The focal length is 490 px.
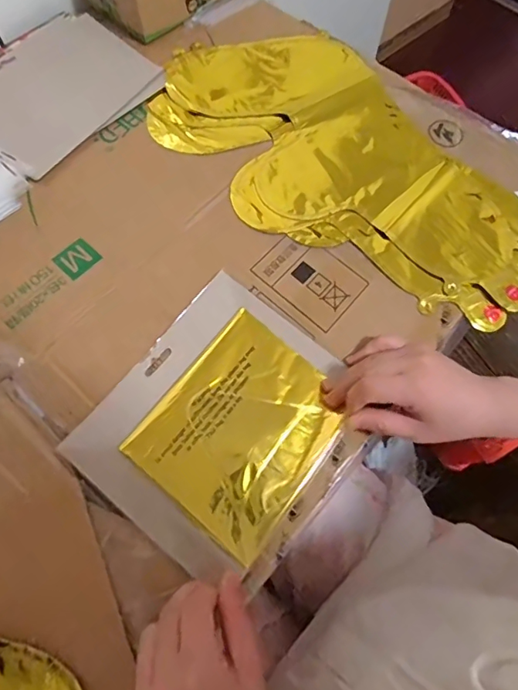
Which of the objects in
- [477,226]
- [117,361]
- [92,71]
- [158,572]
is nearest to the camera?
[158,572]

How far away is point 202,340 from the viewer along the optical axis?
1.385 ft

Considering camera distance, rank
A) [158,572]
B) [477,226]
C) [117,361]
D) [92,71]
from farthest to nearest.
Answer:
1. [92,71]
2. [477,226]
3. [117,361]
4. [158,572]

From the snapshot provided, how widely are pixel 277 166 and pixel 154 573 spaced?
0.365 m

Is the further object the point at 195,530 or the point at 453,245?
the point at 453,245

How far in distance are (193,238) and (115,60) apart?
0.257m

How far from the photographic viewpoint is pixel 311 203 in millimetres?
466

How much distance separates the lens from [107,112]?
1.650ft

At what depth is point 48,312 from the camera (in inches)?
16.86

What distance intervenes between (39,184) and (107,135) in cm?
8.8

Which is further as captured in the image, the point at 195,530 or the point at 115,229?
the point at 115,229

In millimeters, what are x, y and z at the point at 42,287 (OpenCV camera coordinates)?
(-192, -53, 435)

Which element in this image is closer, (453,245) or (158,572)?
(158,572)

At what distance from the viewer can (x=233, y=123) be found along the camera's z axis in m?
0.503

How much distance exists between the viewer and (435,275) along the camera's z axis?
1.467 feet

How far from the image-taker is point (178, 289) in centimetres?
43.7

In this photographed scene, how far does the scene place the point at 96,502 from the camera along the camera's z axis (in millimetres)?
381

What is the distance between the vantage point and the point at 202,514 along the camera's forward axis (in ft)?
1.250

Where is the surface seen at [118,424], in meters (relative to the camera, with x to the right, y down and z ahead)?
(-0.109, 0.059, 0.395)

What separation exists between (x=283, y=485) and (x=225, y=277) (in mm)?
178

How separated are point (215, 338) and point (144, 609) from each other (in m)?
0.193

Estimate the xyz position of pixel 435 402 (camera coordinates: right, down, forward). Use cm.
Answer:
(12.9, 4.0, 36.5)

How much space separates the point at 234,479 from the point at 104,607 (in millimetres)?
116
